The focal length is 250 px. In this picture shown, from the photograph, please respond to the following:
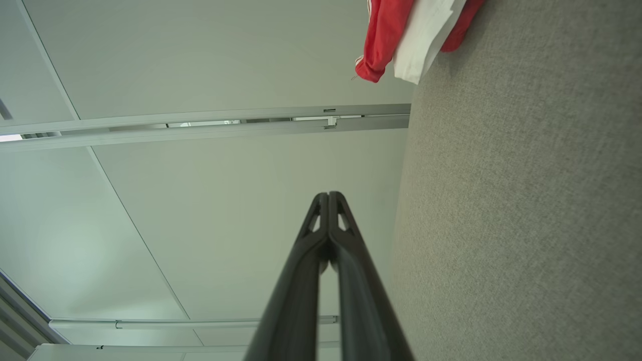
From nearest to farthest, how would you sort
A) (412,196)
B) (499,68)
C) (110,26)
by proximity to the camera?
(499,68)
(412,196)
(110,26)

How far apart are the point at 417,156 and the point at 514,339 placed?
0.587 feet

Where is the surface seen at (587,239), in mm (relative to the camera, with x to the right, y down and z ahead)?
(122, 28, 108)

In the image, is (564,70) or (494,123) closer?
(564,70)

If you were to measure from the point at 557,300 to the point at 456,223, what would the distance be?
3.46 inches

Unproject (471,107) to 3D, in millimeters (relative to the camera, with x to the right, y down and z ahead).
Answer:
(110, -52, 178)

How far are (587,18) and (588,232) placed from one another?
3.70 inches

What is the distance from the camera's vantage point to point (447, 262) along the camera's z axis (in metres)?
0.227

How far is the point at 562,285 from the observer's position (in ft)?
0.395

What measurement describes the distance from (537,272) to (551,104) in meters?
0.091

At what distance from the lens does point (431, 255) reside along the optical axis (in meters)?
0.260

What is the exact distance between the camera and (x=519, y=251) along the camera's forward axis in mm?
145

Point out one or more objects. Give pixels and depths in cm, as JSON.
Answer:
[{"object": "garment", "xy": [397, 33], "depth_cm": 18.5}]

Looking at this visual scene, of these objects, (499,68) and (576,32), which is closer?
(576,32)

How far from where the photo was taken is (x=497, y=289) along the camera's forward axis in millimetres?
165

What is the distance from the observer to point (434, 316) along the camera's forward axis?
0.869 ft

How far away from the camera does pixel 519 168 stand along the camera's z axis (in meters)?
0.140

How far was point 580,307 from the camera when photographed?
11.2 cm
